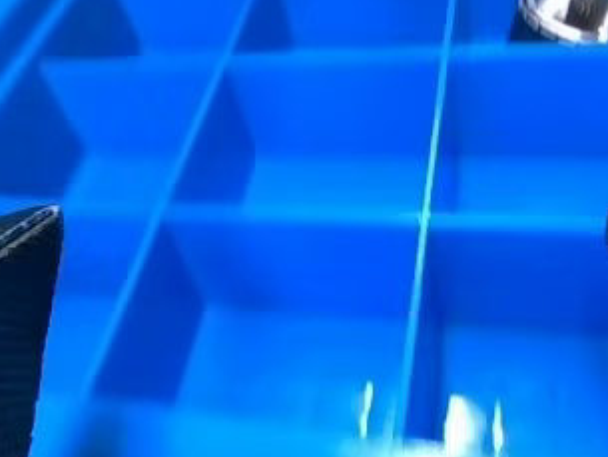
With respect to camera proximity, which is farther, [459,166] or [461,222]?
[459,166]

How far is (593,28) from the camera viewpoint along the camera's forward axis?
195 millimetres

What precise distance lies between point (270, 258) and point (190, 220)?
0.019m

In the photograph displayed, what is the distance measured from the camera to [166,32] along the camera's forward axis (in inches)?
9.84

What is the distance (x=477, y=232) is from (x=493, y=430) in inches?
1.66

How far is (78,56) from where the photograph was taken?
0.728 feet

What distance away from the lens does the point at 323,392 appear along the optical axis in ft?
0.581

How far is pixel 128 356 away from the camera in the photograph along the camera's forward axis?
15.5 centimetres

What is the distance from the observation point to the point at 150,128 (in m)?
0.217

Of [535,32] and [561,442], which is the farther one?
[535,32]

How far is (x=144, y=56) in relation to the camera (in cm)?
25.7

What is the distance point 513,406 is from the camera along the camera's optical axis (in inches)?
6.58

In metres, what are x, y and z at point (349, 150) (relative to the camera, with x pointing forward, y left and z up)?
(0.213, -0.012, 0.021)

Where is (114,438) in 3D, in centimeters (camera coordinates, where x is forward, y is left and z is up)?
(11.6, 2.8, -3.0)

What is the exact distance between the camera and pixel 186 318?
0.182 metres

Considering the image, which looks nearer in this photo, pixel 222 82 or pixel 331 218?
pixel 331 218

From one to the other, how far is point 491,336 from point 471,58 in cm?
6.2

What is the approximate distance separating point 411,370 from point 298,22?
138 mm

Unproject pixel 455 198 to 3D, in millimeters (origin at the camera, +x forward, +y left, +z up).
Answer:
(191, -36, 7)

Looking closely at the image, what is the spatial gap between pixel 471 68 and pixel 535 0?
0.035 metres

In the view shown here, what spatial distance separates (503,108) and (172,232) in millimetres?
84
